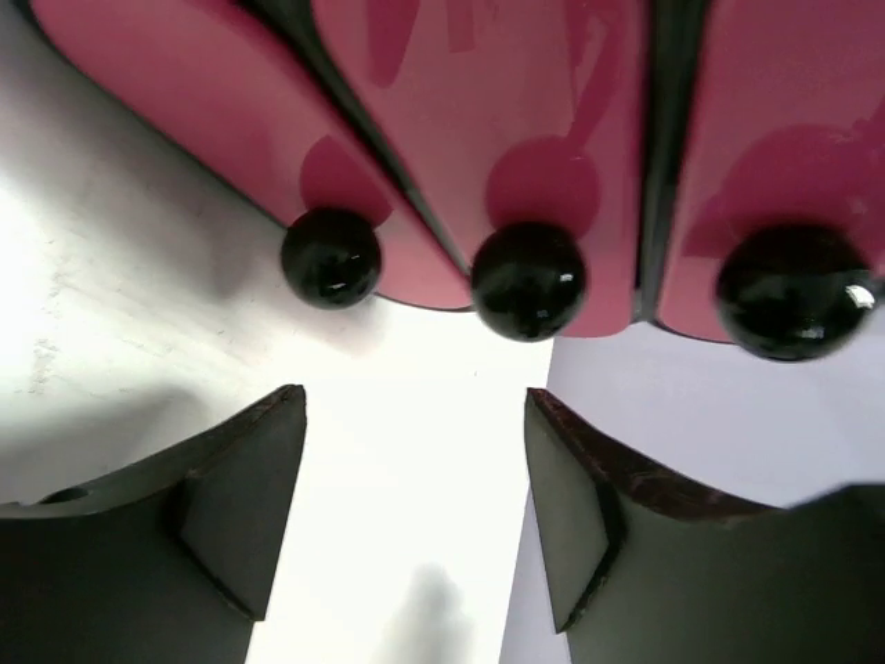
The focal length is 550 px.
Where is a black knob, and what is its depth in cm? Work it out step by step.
Position in the image: (530, 275)
Edge pixels: (529, 223), (529, 340)
Apparent span = 340 − 223 = 117 px
Real span ≈ 2.8 cm
Depth = focal length × real span / apparent span = 550 × 2.8 / 117 = 13.2 cm
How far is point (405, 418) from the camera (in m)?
0.321
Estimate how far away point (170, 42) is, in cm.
9.8
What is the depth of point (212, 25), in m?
0.092
